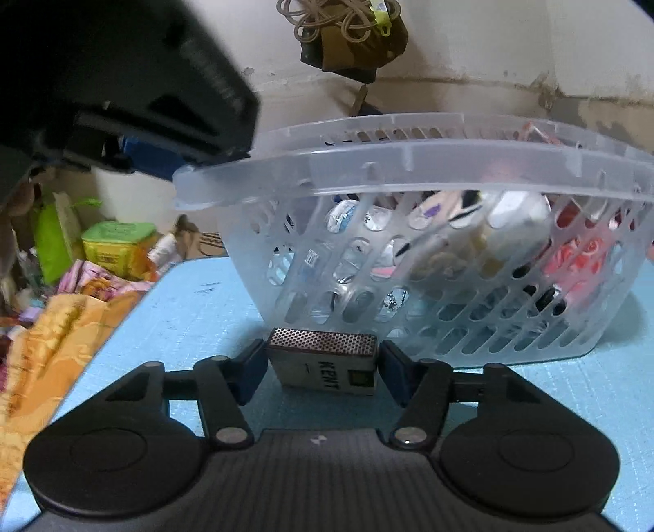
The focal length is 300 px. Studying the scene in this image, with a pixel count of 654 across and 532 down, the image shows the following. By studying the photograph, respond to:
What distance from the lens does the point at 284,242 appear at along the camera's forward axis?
0.133 metres

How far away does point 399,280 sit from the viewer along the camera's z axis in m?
0.131

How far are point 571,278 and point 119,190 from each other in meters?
1.189

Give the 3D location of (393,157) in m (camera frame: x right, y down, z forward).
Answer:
(0.023, -0.037, 0.092)

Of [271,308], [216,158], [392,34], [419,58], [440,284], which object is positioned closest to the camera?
[216,158]

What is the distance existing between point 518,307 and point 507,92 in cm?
112.6

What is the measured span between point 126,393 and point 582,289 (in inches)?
7.87

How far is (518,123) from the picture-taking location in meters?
0.212

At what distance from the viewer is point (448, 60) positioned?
77.2 centimetres

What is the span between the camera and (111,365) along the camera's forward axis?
0.662 feet

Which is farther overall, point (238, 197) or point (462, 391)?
point (238, 197)

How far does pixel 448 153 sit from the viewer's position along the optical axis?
0.087 metres

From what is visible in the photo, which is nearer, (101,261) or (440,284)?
(440,284)

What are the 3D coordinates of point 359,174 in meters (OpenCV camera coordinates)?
(0.012, -0.033, 0.096)

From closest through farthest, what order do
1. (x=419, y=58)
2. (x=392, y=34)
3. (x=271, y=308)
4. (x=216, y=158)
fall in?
(x=216, y=158), (x=271, y=308), (x=392, y=34), (x=419, y=58)

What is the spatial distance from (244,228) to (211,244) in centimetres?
90.7

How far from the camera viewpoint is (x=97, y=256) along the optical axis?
0.822m

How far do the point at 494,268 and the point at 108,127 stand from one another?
155 millimetres

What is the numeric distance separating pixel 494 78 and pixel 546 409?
118.1cm

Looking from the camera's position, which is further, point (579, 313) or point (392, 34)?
point (392, 34)

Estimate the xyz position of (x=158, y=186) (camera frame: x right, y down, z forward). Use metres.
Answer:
(-0.552, -0.294, 0.906)

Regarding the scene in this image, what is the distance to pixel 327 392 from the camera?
15.5 cm

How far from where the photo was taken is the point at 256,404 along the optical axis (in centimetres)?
16.1
